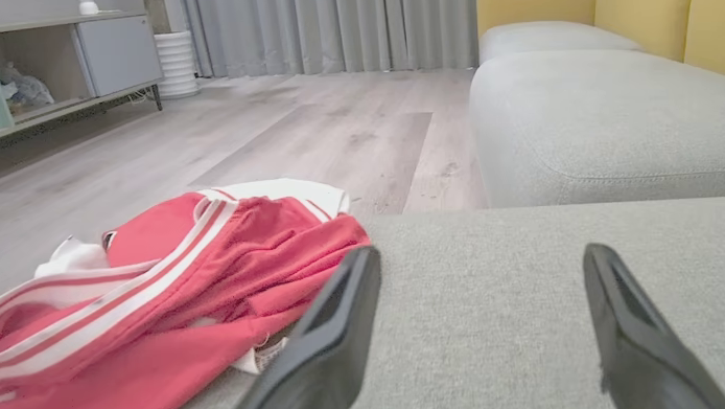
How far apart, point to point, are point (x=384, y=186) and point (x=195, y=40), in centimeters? 285.4
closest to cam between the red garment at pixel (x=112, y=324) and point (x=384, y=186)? red garment at pixel (x=112, y=324)
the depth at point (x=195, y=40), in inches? 155.1
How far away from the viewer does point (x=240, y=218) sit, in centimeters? 33.9
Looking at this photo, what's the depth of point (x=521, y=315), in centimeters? 28.0
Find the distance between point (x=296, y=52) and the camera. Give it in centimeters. 384.2
